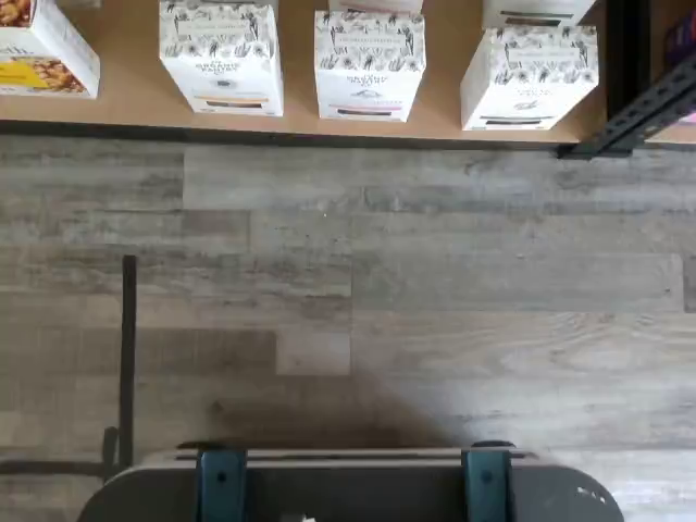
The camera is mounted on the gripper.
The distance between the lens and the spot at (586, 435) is 93.8 cm.
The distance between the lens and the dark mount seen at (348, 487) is 57.9 cm.
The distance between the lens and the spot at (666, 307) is 96.0 cm.
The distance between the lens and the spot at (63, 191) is 94.8 cm.
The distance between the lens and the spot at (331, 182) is 96.1 cm.
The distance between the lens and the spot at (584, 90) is 75.2 cm.
